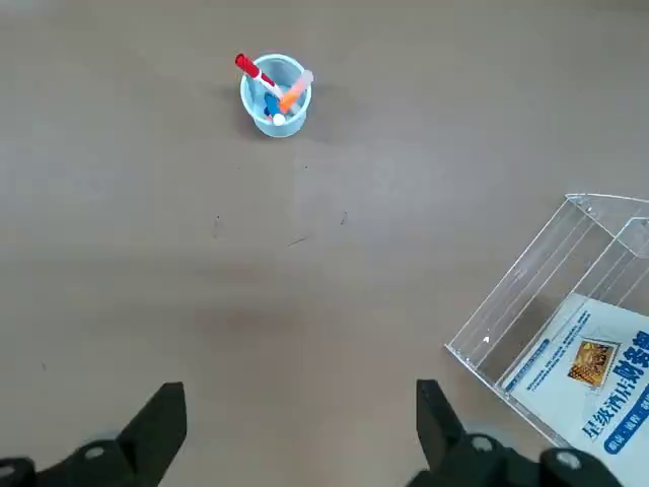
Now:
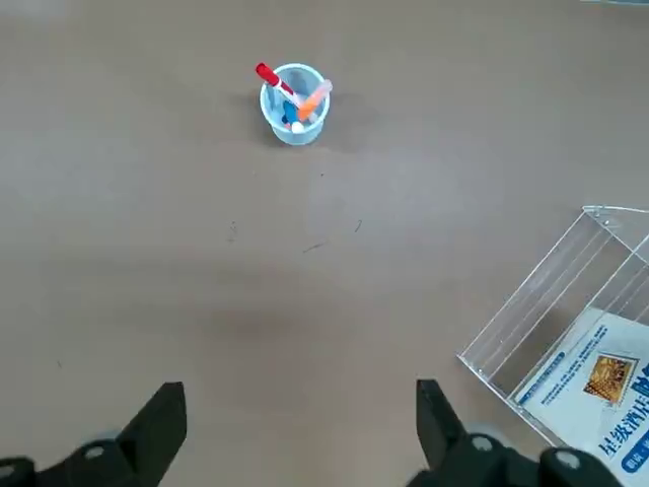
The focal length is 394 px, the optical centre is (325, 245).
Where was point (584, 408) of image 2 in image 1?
[568, 392]
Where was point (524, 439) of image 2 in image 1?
[509, 425]
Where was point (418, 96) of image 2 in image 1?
[401, 87]
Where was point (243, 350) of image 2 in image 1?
[231, 346]
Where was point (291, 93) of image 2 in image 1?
[272, 85]
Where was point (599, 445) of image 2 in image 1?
[583, 429]
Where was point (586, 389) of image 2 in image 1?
[570, 374]
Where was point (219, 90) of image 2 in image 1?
[199, 83]
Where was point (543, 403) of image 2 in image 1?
[528, 389]
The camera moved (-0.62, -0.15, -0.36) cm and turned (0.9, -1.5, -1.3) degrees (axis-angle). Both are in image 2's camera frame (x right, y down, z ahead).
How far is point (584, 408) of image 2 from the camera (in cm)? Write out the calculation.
Match in image 1: (568, 392)
Lens distortion: small
Corrected for the turn = (568, 392) rotated by (-0.9, 1.5, 1.3) degrees = (580, 407)
Shift in x = 580 − 584 = -4 px, too small to triangulate
Depth ≈ 46.4 cm
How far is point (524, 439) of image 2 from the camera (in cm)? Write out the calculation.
Match in image 1: (509, 425)
Lens distortion: small
Corrected for the turn = (509, 425) rotated by (-0.9, 1.5, 1.3) degrees = (519, 439)
Shift in x = 519 − 524 = -5 px, too small to triangulate
Depth ≈ 63.8 cm
